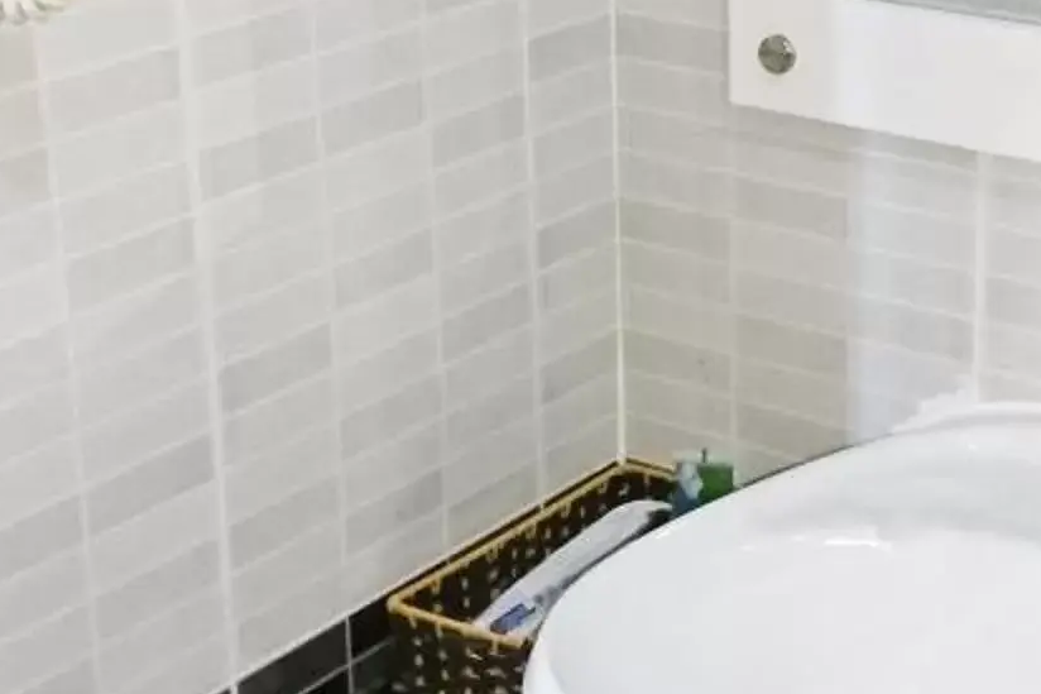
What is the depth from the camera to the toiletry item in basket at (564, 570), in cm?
148.6
